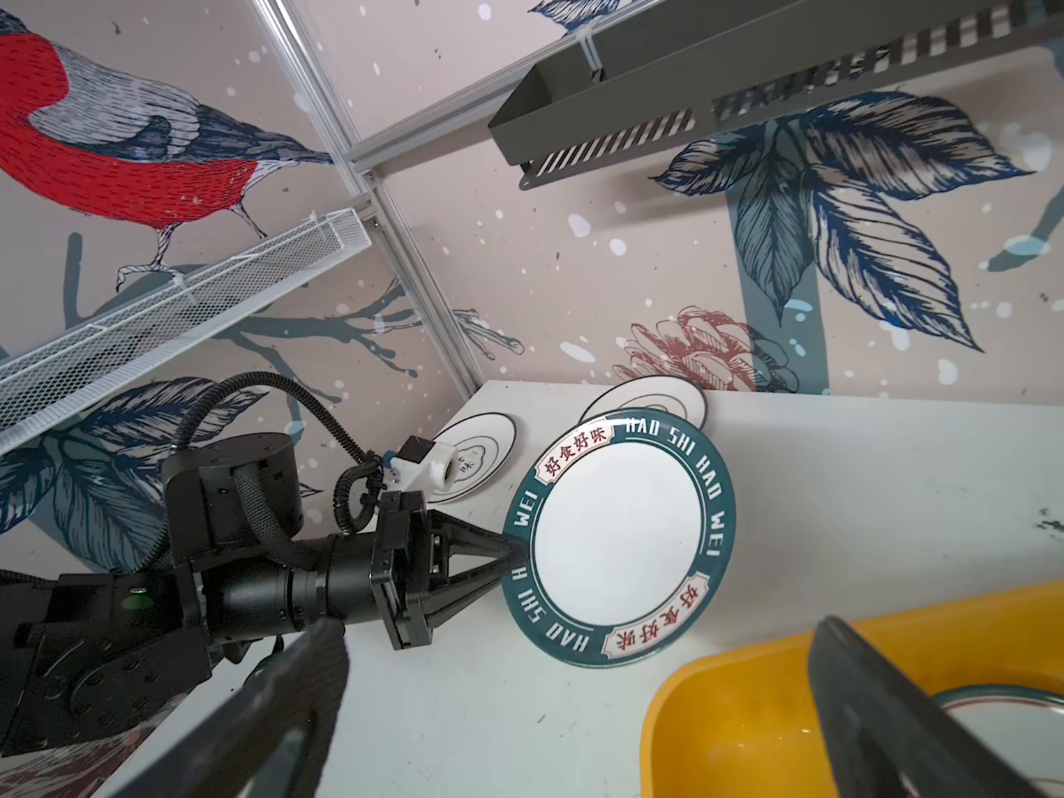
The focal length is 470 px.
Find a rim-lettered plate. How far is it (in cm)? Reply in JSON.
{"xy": [620, 511], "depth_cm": 35.6}
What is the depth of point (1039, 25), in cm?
24.3
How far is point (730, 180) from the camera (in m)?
0.511
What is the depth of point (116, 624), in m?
0.255
